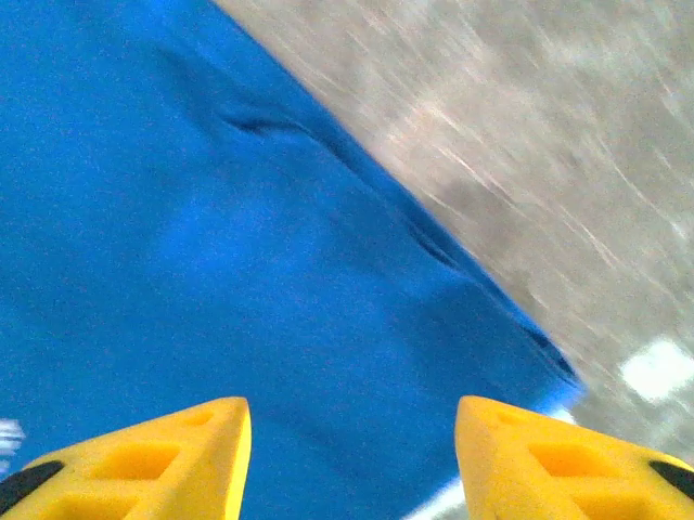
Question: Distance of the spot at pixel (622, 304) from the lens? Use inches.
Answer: 5.2

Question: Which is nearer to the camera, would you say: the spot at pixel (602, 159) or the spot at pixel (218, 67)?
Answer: spot at pixel (602, 159)

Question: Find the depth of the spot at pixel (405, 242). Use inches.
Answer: 5.8

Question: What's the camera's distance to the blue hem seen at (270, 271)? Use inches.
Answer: 6.3

